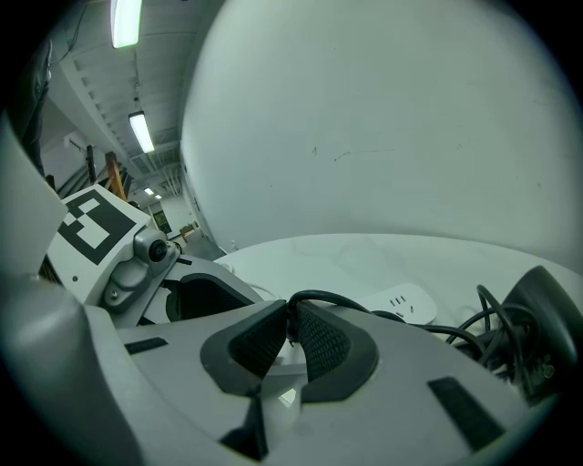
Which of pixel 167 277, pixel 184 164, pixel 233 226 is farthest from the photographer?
pixel 184 164

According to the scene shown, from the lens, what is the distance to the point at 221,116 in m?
0.587

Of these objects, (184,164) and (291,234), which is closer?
(291,234)

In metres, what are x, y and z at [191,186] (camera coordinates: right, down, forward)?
(-1.880, -0.876, 2.211)

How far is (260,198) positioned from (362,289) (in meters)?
0.578

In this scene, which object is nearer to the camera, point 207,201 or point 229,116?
point 229,116

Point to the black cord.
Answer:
[314, 295]

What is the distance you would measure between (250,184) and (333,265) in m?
0.578

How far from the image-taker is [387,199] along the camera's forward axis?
261 mm

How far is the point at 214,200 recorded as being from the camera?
1327mm

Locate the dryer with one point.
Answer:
[547,329]

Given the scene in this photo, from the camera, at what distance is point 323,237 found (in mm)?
338

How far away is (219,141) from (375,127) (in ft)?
2.845

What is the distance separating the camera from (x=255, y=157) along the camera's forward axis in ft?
1.744

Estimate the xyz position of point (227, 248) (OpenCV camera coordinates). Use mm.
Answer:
(-943, 248, 1926)

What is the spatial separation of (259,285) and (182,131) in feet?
8.580

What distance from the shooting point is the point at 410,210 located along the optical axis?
232mm

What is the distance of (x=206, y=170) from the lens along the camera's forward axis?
1.161 meters

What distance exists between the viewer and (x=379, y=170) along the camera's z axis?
0.248m
